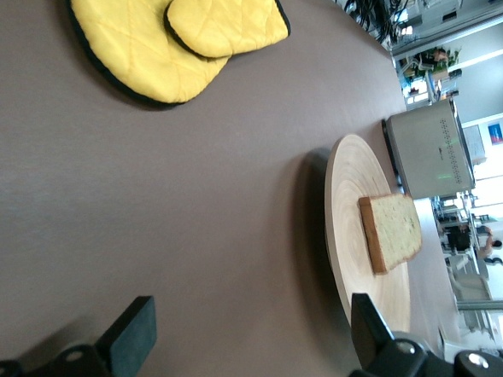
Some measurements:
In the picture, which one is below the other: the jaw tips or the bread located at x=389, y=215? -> The jaw tips.
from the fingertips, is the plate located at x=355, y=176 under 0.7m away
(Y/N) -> Y.
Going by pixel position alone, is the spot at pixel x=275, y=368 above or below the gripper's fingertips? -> Below.
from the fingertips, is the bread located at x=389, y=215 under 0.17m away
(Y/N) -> N.
